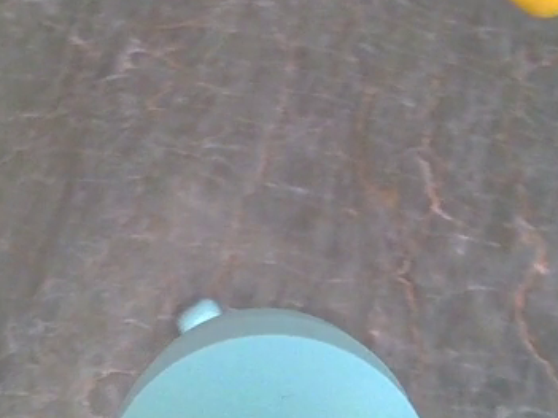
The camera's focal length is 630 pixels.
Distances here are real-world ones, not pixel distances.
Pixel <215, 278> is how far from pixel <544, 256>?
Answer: Approximately 183 millimetres.
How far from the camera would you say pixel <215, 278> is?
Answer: Approximately 307 millimetres.
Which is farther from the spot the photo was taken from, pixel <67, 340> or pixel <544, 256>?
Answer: Pixel <544, 256>.
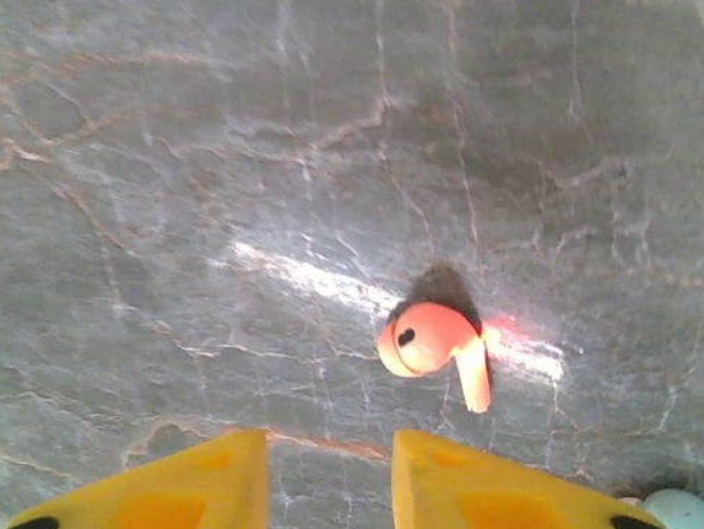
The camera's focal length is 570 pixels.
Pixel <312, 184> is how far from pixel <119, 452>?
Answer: Approximately 127 millimetres.
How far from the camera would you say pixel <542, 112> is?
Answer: Approximately 111 millimetres.
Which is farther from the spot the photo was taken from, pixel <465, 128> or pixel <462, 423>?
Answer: Pixel <462, 423>.
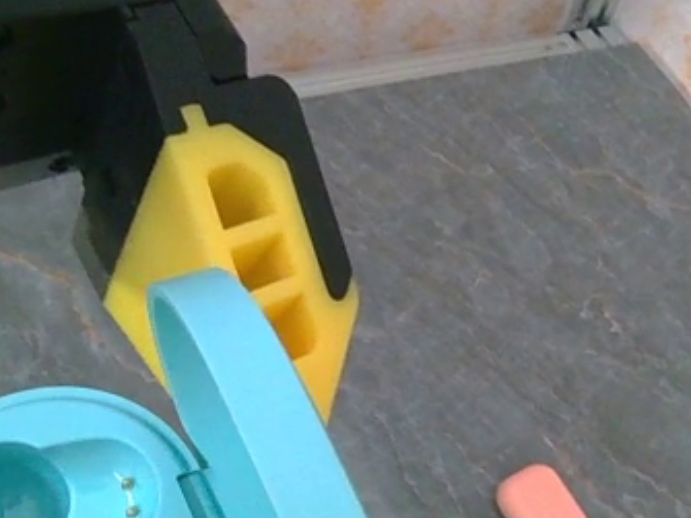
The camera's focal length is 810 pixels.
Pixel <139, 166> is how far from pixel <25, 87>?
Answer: Approximately 21 millimetres.
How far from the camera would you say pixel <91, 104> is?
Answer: Approximately 142 millimetres.
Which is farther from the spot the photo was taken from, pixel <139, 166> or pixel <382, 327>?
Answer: Pixel <382, 327>.
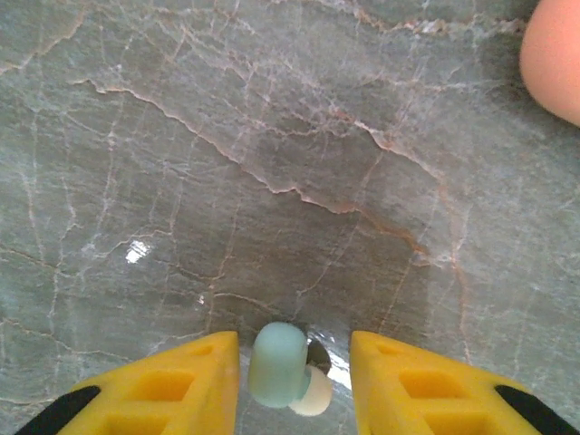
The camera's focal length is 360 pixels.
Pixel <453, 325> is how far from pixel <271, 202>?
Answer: Approximately 57 millimetres.
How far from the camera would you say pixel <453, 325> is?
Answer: Approximately 92 millimetres.
